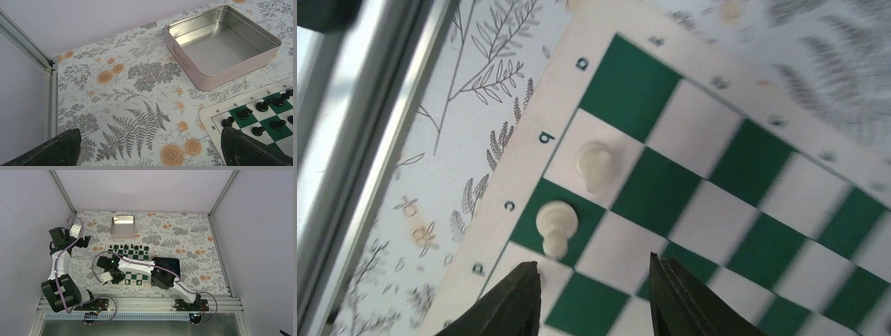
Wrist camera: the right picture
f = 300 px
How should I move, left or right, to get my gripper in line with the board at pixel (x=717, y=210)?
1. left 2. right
2.
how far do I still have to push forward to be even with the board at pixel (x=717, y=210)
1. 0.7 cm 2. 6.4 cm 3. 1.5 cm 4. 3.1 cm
2.
